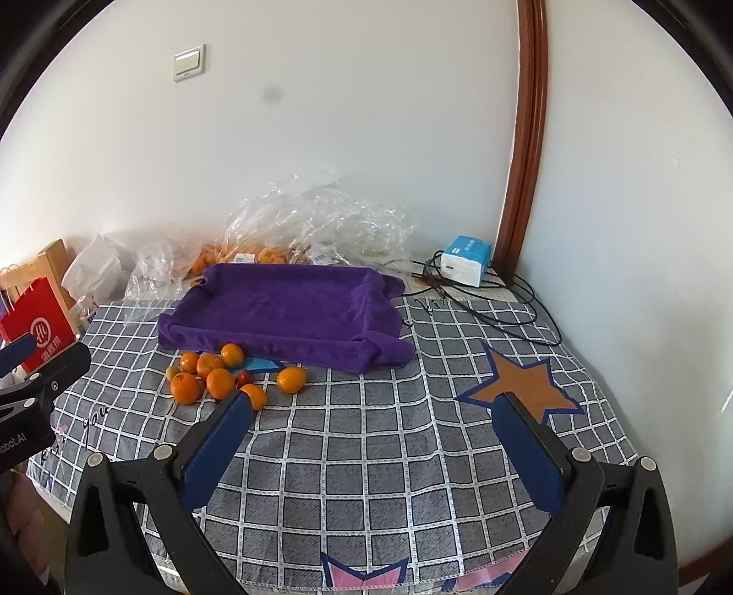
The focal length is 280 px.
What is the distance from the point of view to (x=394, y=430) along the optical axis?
30.1 centimetres

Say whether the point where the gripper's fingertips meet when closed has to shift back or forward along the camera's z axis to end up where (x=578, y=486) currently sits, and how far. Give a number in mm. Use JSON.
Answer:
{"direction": "back", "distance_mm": 81}

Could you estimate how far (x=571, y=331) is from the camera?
46.4cm

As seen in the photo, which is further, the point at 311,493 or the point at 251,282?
the point at 251,282

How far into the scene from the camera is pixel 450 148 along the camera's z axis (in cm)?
55.5

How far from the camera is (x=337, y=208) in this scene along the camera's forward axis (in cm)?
58.1

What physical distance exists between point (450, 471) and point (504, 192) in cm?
65.0

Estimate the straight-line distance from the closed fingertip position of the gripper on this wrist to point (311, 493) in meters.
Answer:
0.188

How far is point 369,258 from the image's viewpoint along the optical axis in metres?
0.585

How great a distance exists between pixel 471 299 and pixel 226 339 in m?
0.438

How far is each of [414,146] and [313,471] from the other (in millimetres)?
632

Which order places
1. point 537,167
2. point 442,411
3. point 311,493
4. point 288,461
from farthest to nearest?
point 537,167
point 442,411
point 288,461
point 311,493

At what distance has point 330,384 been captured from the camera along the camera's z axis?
1.150 feet

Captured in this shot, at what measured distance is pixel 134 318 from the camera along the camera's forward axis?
0.406 meters

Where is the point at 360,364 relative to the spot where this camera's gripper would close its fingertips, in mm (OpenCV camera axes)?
(-15, 31, 229)

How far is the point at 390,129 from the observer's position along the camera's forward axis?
20.69 inches

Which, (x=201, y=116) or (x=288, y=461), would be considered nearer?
(x=288, y=461)

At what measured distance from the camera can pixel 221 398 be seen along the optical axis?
11.98 inches

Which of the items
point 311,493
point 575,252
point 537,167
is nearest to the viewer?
point 311,493

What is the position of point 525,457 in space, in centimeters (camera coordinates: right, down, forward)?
(5.1, 4.9, 7.5)

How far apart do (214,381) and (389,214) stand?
0.423 metres

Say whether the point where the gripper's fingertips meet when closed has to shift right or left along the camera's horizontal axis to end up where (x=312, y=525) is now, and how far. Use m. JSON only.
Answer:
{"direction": "left", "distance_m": 0.058}

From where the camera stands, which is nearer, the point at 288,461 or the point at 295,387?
the point at 288,461

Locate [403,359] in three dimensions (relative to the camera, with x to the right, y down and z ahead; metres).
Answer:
(0.041, 0.062, 0.362)

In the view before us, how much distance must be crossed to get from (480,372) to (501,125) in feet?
1.890

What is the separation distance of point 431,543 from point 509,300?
1.586 ft

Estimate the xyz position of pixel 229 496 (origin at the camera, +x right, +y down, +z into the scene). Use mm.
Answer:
(-146, 189, 215)
